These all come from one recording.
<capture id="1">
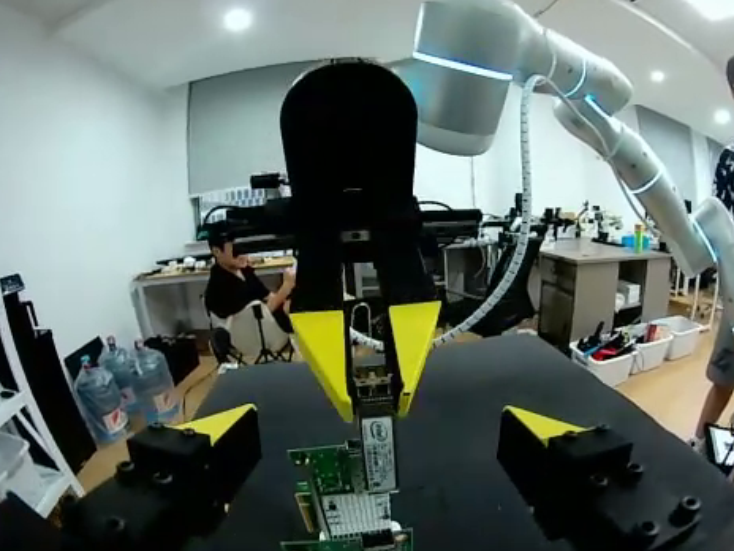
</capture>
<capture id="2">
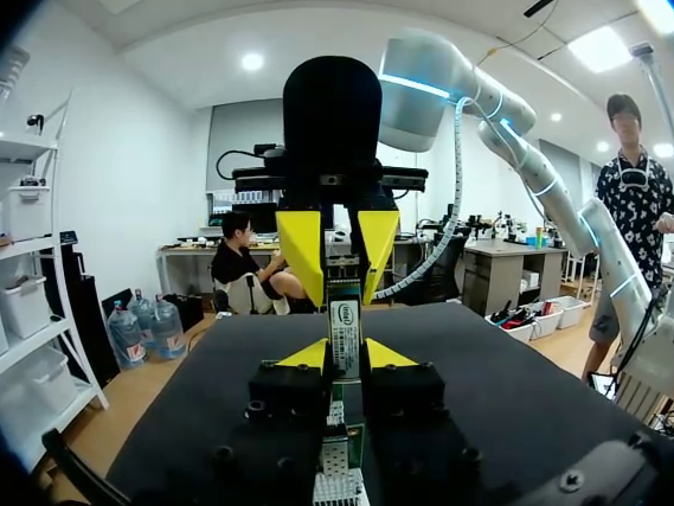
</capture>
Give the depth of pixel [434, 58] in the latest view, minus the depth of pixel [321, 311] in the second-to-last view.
0.2 feet.
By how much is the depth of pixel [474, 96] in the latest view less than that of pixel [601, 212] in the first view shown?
7.1 feet.
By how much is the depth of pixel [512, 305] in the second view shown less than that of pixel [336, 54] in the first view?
2.9 feet.
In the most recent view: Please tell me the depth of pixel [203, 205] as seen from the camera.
9.8 feet.
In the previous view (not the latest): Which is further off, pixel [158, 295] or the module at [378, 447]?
Pixel [158, 295].
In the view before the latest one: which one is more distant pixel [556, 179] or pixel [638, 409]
Pixel [556, 179].
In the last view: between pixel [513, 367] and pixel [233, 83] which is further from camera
Pixel [233, 83].
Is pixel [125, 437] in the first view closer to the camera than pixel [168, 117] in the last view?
Yes.
